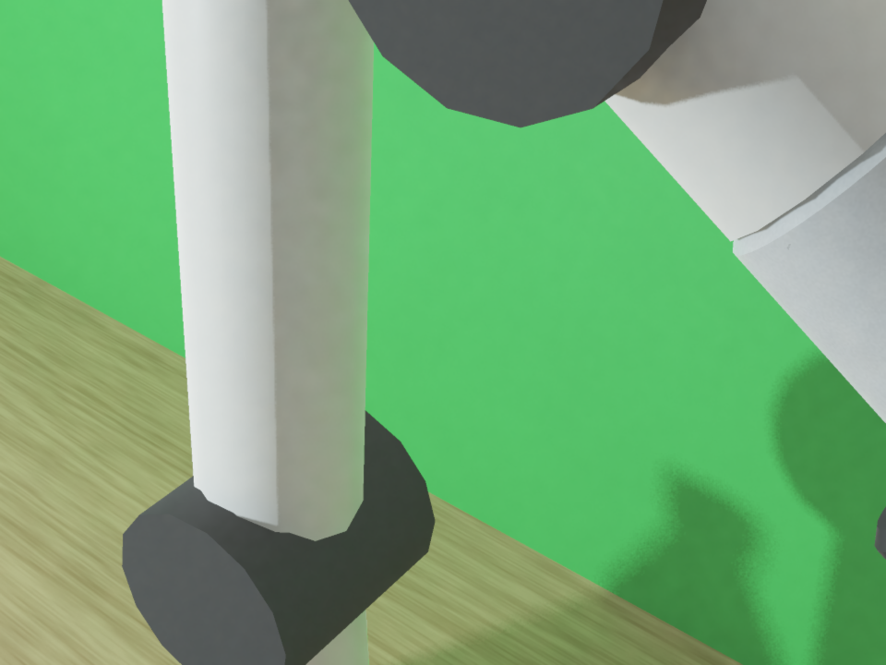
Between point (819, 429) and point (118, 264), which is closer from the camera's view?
point (819, 429)

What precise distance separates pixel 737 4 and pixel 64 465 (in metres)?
0.693

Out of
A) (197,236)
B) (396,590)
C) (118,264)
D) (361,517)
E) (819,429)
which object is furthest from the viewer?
(118,264)

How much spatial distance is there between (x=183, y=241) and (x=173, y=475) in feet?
1.520

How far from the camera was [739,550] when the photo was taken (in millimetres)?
686

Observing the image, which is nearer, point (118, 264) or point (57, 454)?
point (57, 454)

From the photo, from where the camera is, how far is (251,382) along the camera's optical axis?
1.393 ft

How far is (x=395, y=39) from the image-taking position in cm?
26.9

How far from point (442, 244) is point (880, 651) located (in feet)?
0.956

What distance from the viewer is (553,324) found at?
0.708 meters

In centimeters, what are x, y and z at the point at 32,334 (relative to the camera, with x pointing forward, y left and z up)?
(99.2, 28.6, -0.2)

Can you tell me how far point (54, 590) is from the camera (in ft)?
2.531

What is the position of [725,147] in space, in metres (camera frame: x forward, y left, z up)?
(0.259, -0.051, 0.034)

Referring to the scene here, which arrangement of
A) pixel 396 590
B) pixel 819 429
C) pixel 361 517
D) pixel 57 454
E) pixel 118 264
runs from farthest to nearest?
pixel 118 264 → pixel 57 454 → pixel 396 590 → pixel 819 429 → pixel 361 517

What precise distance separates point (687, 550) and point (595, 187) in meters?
0.192

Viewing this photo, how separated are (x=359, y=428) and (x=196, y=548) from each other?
0.213 feet

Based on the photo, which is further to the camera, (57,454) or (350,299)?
(57,454)

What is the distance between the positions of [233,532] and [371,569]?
0.055 meters

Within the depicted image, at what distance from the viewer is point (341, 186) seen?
0.396 meters

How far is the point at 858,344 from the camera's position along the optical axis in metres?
0.266

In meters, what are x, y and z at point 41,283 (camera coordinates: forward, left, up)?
(1.053, 0.297, 0.037)

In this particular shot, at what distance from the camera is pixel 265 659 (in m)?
0.462

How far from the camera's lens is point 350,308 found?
0.423 meters
